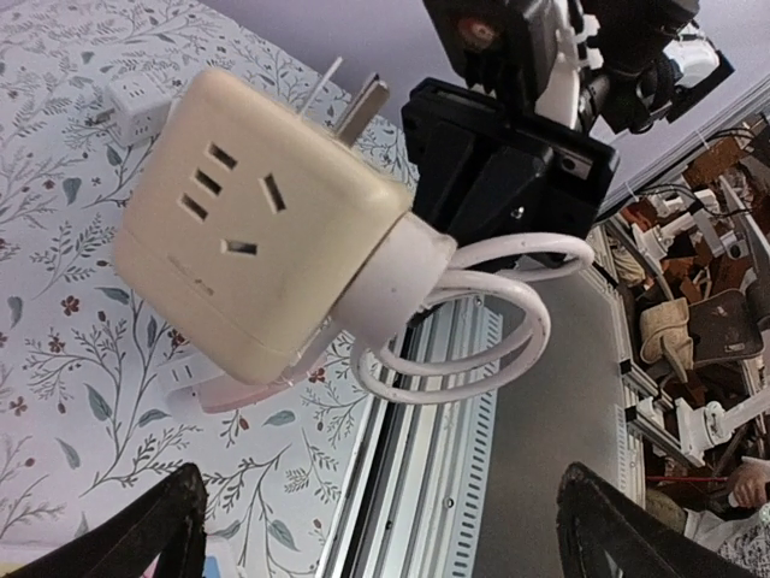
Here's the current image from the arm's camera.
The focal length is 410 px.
(1) Which way is the beige plug located at [255, 217] from the fingertips, left or right, and how far? Use a full sentence.
Solution: The lateral shift required before the jaws line up with the beige plug located at [255, 217] is 25 mm to the left.
(2) vertical offset of the beige plug located at [255, 217] from the tool axis in the gripper's frame? Use a full sentence.
Solution: The vertical component of the beige plug located at [255, 217]'s offset from the gripper axis, in the wrist image, is 66 mm up.
